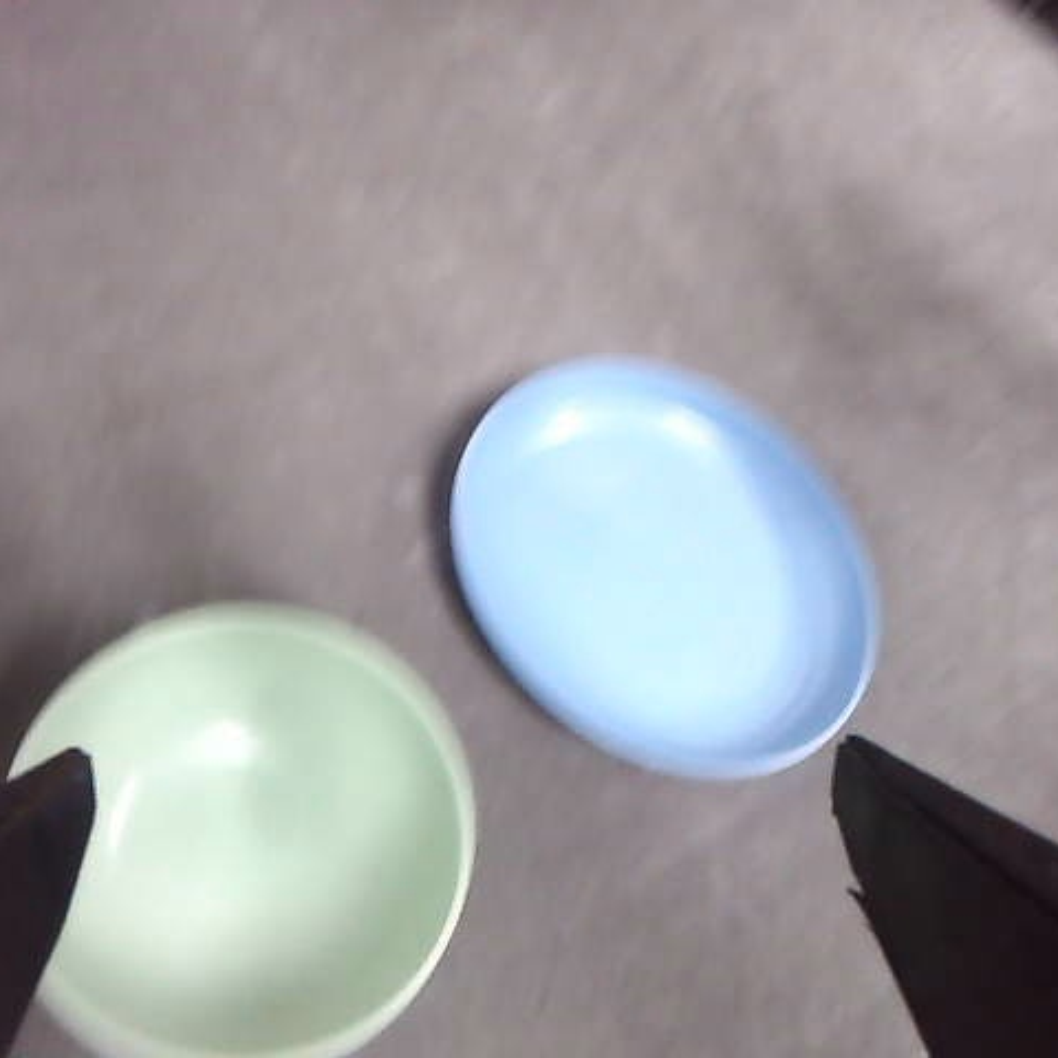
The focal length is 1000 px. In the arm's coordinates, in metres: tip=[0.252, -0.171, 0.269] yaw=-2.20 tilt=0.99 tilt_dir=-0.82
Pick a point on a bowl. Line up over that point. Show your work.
Bowl: pixel (250, 825)
Where the gripper would land: (272, 1034)
Error right in the picture ≈ -0.014 m
Error up in the picture ≈ 0.067 m
Picture right, in the arm's axes = (cos(yaw), sin(yaw)) = (cos(-2.20), sin(-2.20)) = (-0.589, -0.808)
Picture up, in the arm's axes = (-sin(yaw), cos(yaw)) = (0.808, -0.589)
Move = error right × picture right + error up × picture up = -0.014 × (-0.589, -0.808) + 0.067 × (0.808, -0.589) = (0.062, -0.028) m
New position = tip + move = (0.252, -0.171) + (0.062, -0.028) = (0.314, -0.199) m
Length of the move = √(0.062² + (-0.028)²) = 0.068 m
Lined up already (within 0.02 m)? 0.068 ≥ 0.02, so no
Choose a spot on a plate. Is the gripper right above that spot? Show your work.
Plate: pixel (662, 563)
Where the gripper would land: (272, 1034)
Error right in the picture ≈ 0.154 m
Error up in the picture ≈ 0.198 m
Picture right, in the arm's axes = (cos(yaw), sin(yaw)) = (cos(-2.20), sin(-2.20)) = (-0.589, -0.808)
Picture up, in the arm's axes = (-sin(yaw), cos(yaw)) = (0.808, -0.589)
Move = error right × picture right + error up × picture up = 0.154 × (-0.589, -0.808) + 0.198 × (0.808, -0.589) = (0.069, -0.241) m
New position = tip + move = (0.252, -0.171) + (0.069, -0.241) = (0.321, -0.412) m
Length of the move = √(0.069² + (-0.241)²) = 0.251 m
Lined up (within 0.02 m)? 0.251 ≥ 0.02, so no
